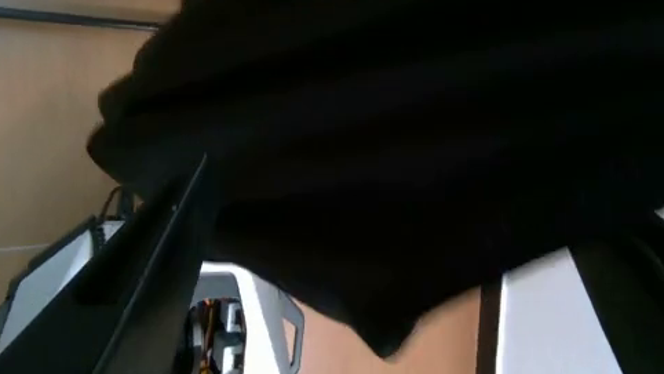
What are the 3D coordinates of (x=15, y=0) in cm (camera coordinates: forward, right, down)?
(87.9, -60.2, -35.6)

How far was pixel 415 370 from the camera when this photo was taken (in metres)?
1.429

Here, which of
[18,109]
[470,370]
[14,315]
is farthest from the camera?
[470,370]

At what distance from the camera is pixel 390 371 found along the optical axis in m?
1.384

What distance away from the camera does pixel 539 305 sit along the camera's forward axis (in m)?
1.327

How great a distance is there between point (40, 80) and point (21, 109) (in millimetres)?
68

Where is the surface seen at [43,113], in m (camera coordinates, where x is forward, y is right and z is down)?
(0.919, -0.574, -0.146)

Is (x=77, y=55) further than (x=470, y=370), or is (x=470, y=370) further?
(x=470, y=370)

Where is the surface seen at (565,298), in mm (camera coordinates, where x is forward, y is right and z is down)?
(1247, 671, 320)

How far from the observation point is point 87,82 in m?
0.947

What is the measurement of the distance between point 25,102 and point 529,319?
142.1cm

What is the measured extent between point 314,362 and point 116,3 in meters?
1.013

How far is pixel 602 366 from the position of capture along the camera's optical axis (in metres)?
1.150

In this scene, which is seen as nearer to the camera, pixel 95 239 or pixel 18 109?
pixel 95 239

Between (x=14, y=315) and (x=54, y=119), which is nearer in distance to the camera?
(x=14, y=315)

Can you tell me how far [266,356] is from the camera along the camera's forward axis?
0.918 meters

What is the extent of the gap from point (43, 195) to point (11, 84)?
0.221 m

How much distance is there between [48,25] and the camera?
2.975 feet

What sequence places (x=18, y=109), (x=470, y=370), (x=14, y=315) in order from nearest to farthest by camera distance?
(x=14, y=315), (x=18, y=109), (x=470, y=370)

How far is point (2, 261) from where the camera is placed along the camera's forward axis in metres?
0.912

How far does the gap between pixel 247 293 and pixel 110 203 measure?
297 millimetres

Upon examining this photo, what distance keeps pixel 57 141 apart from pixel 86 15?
0.860 feet

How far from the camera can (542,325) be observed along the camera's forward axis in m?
1.318
